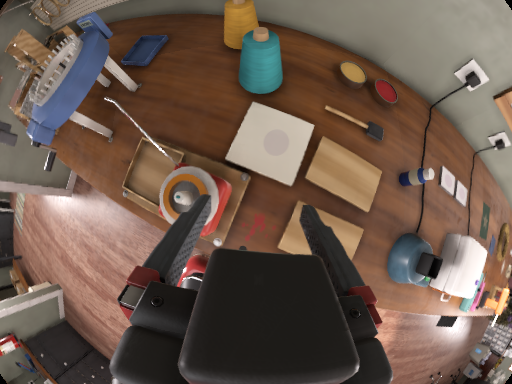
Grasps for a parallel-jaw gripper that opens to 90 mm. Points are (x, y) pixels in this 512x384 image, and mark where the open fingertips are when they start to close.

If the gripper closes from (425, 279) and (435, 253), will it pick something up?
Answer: Yes

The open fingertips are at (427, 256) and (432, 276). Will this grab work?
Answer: No

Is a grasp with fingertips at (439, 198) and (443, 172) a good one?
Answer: No

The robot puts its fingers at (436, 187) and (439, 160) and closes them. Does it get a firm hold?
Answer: No

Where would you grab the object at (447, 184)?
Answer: [[442, 193], [446, 167]]

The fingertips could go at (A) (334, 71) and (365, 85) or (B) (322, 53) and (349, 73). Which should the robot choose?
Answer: A

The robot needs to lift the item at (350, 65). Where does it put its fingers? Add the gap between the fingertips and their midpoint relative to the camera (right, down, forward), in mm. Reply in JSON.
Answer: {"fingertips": [[335, 66], [364, 87]], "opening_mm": 90, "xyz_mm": [240, -294, 379]}

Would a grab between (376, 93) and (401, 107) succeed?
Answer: No

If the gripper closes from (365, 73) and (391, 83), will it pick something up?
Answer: No

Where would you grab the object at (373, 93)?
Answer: [[370, 82], [393, 107]]

